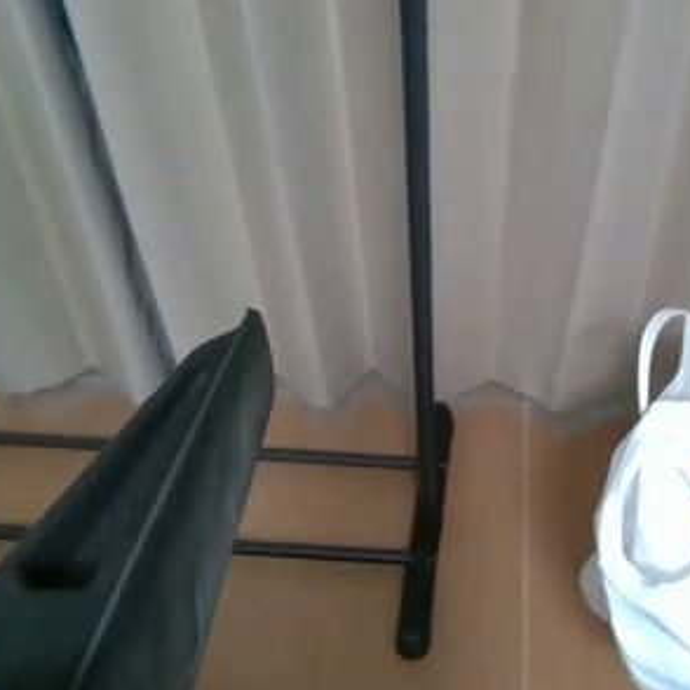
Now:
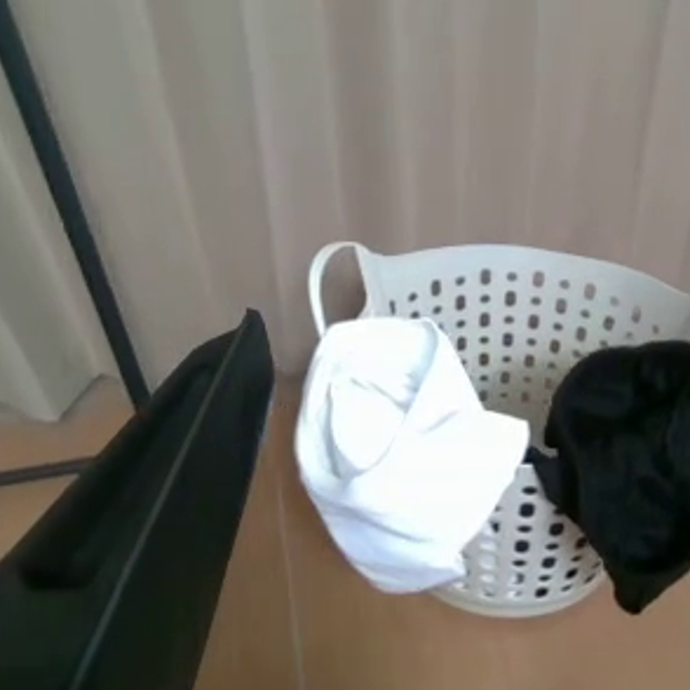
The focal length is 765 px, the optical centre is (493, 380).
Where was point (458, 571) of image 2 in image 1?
out of view
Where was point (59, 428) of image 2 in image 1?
[329, 415]
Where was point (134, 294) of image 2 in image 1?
[432, 308]
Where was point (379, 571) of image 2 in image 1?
[652, 677]
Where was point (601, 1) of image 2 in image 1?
out of view
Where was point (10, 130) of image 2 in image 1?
[364, 137]
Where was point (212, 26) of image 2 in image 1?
[584, 66]
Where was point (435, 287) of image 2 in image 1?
out of view
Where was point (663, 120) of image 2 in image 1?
out of view
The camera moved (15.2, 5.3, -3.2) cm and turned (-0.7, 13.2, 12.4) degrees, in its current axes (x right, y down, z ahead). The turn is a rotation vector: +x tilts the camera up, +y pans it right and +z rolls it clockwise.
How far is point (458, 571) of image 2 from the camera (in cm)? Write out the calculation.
In image 1: out of view, so can't triangulate
Depth by eye ≈ 70.6 cm
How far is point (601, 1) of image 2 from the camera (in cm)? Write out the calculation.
In image 1: out of view, so can't triangulate
Depth by eye ≈ 97.1 cm
